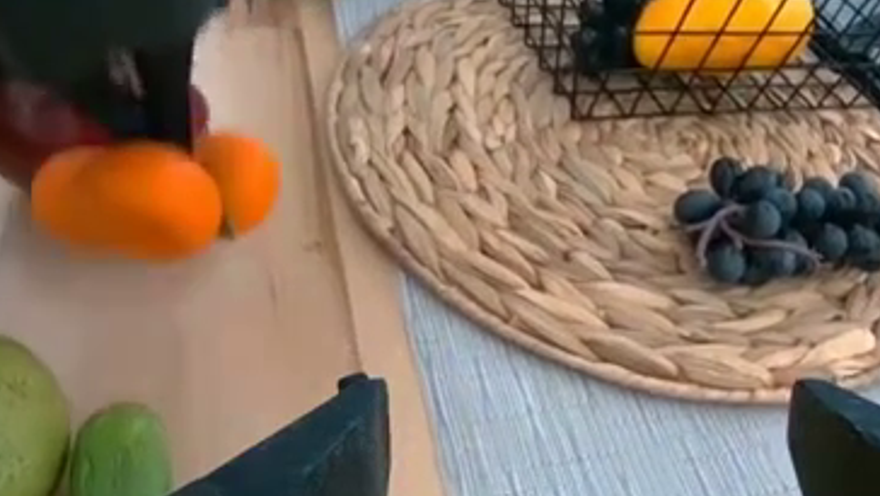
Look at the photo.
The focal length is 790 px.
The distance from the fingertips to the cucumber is 19 cm.
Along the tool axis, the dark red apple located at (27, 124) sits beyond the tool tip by 17 cm.
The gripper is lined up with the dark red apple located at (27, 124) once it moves 18 cm to the left and 1 cm up.
